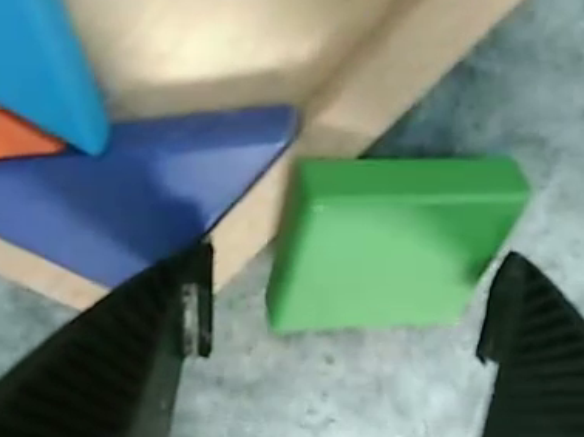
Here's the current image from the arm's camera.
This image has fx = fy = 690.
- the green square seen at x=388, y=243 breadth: 3.5 cm
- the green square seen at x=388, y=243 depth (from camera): 10.5 cm
